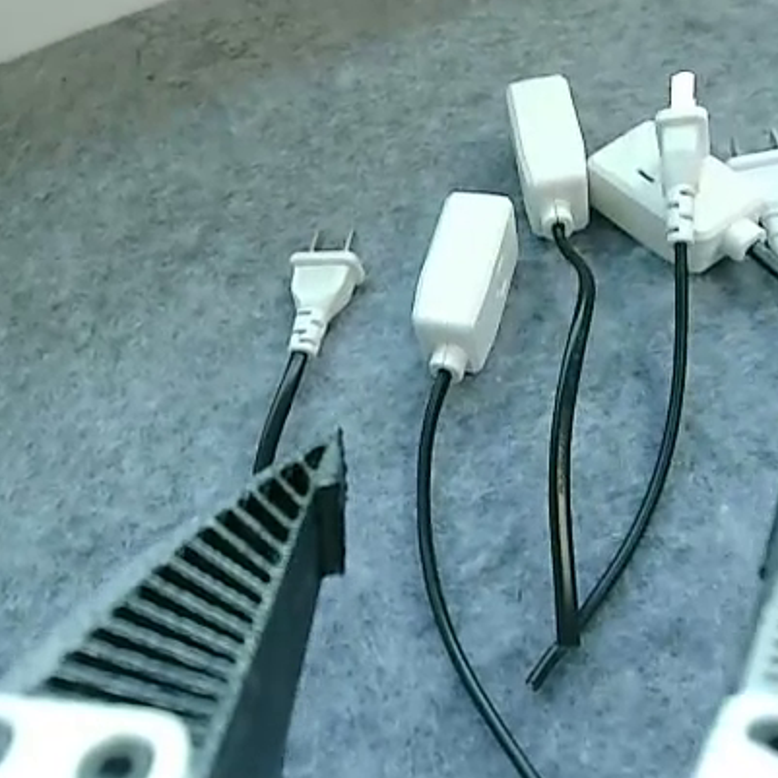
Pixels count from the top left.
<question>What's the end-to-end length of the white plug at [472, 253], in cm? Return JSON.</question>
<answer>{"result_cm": 5.5}</answer>
